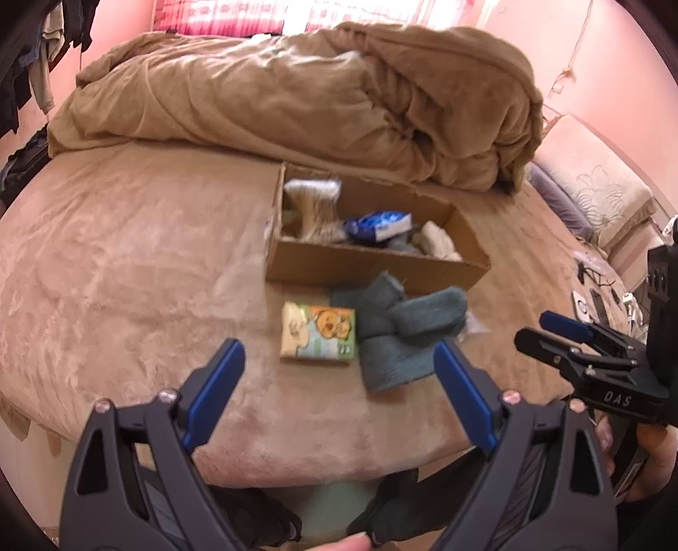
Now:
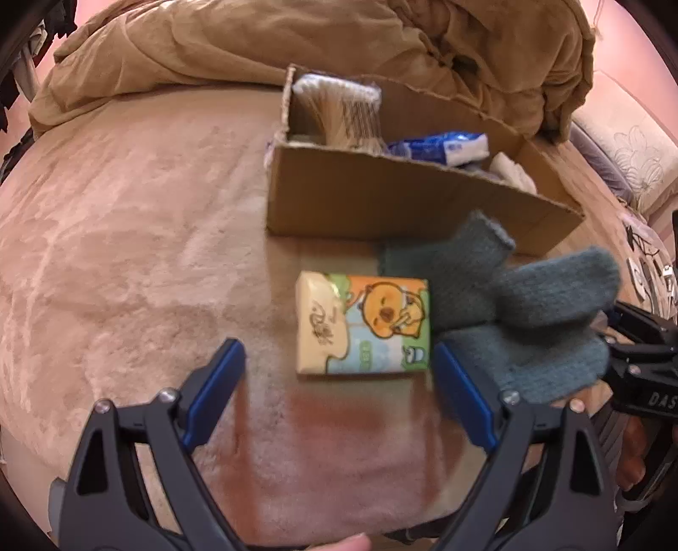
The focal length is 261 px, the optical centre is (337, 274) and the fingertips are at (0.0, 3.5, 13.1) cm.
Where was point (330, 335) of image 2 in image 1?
[299, 335]
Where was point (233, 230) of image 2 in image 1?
[245, 276]
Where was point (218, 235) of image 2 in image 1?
[236, 278]
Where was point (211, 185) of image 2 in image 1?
[228, 244]
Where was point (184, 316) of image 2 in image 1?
[217, 324]
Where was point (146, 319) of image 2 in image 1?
[192, 324]
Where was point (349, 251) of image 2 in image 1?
[312, 292]
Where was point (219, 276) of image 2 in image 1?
[237, 303]
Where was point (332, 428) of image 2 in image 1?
[299, 390]
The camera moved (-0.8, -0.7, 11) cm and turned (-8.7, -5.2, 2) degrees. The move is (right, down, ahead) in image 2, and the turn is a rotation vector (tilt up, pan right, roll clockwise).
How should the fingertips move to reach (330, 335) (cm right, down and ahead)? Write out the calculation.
Same point in image 1: (299, 335)
Lens distortion: small
Without the rotation = (299, 335) rotated by (8.7, 5.2, -2) degrees = (325, 295)
Shift in y = 295 - 335 = -40 px
Pixels from centre = 295 - 274 = 21 px
Depth = (focal length * move down - pixels from centre * move ahead) / shift = (261 * (-0.7) - 21 * 11) / (-40) = (-182.7 - 231) / (-40) = -413.7 / (-40) = 10.3 cm
Right of the camera = (x - centre x) * depth / focal length = (330 - 337) * 10.3 / 261 = -0.3 cm
Down from the camera = (y - centre y) * depth / focal length = (335 - 274) * 10.3 / 261 = 2.4 cm
From the fingertips = (right, down, depth) - fingertips = (-0.3, 2.4, 10.3) - (0.0, 3.5, 13.1) = (-0.3, -1.1, -2.8) cm
Between the fingers? maybe
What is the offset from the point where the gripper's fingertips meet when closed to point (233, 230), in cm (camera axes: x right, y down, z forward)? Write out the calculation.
Same point in image 1: (245, 276)
Lens distortion: small
Without the rotation = (245, 276) rotated by (8.7, 5.2, -2) degrees = (270, 239)
Shift in x = 270 - 233 = 37 px
Pixels from centre = 270 - 337 = -67 px
Depth = (focal length * move right - pixels from centre * move ahead) / shift = (261 * (-0.8) - (-67) * 11) / 37 = (-208.8 - (-737)) / 37 = 528.2 / 37 = 14.3 cm
Right of the camera: about -6.1 cm
Down from the camera: about -2.5 cm
From the fingertips = (right, down, depth) - fingertips = (-6.1, -2.5, 14.3) - (0.0, 3.5, 13.1) = (-6.1, -6.0, 1.2) cm
Between the fingers? no
